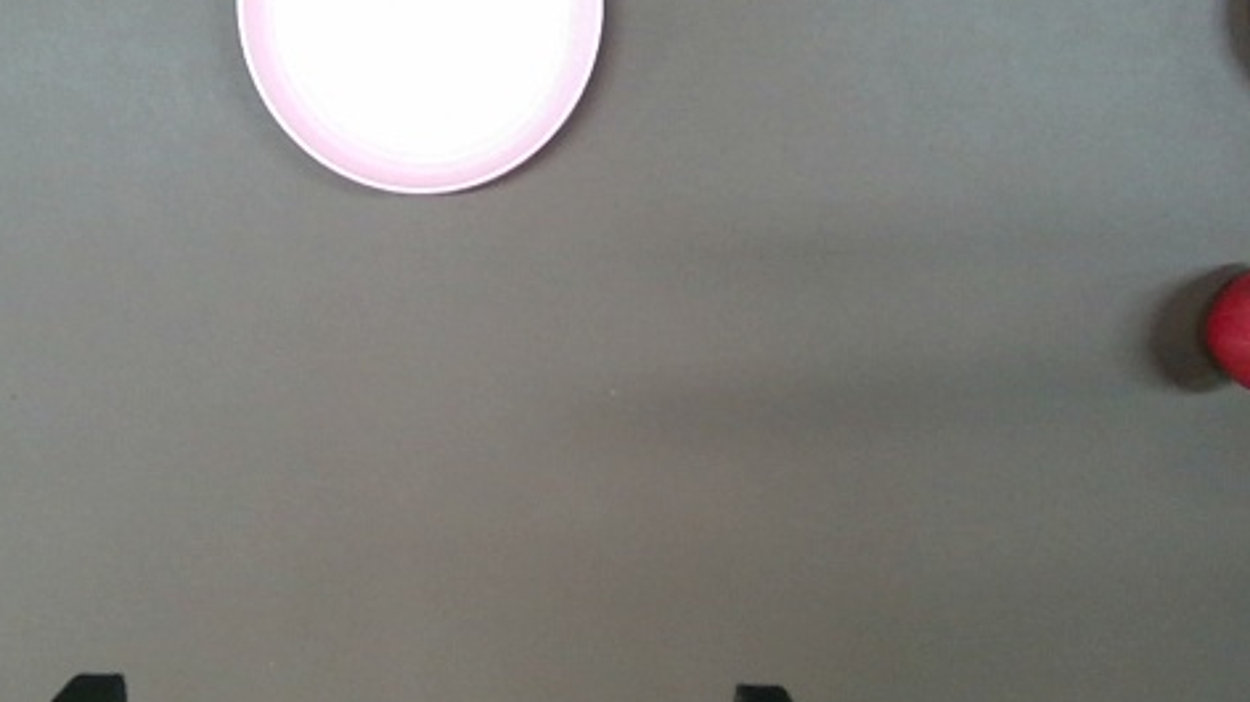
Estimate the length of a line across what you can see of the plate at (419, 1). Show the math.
True size ≈ 19.9 cm
Edges: (237, 2), (602, 2)
Size in the image = 602 − 237 = 365 px
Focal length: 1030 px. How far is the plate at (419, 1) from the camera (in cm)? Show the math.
Distance = focal length × true size ÷ size in the image = 1030 × 19.9 ÷ 365 = 56.2 cm
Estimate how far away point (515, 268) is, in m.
0.61
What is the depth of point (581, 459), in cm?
63.0
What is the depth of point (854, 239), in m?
0.60
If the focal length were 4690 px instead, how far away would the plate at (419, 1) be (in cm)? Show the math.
Distance = focal length × true size ÷ size in the image = 4690 × 19.9 ÷ 365 = 255.7 cm
